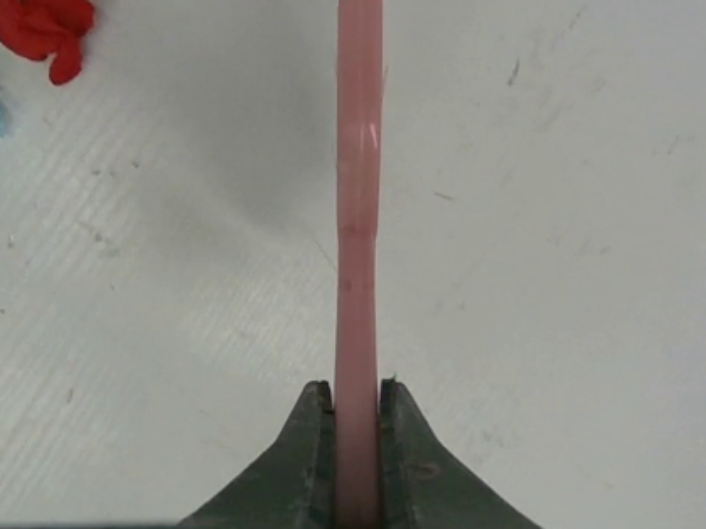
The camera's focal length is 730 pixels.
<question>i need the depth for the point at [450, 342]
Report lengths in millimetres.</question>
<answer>I'd estimate 372 mm.</answer>
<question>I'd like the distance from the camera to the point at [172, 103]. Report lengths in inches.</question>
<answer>It's 13 in away.</answer>
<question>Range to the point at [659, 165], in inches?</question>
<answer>15 in from the camera.</answer>
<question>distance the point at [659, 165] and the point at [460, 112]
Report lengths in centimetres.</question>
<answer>About 12 cm apart.</answer>
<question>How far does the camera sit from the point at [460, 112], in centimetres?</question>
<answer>35 cm, roughly.</answer>
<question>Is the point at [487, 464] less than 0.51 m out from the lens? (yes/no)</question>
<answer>Yes.</answer>
